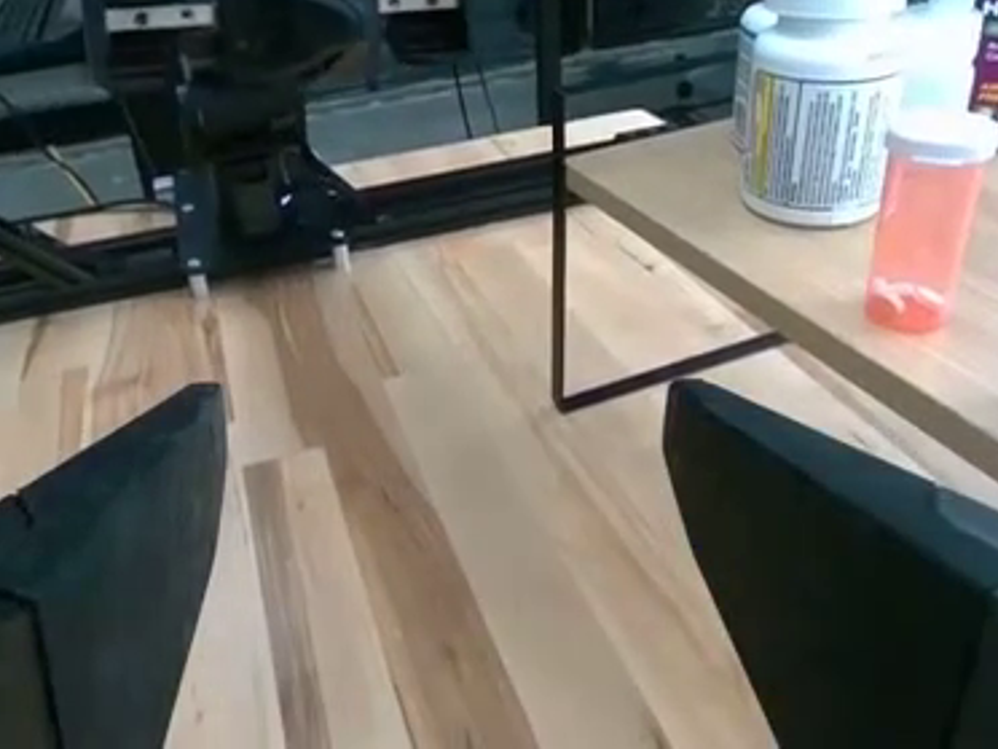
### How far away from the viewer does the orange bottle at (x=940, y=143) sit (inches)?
9.0 in.

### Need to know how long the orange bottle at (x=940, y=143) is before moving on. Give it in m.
0.064 m.

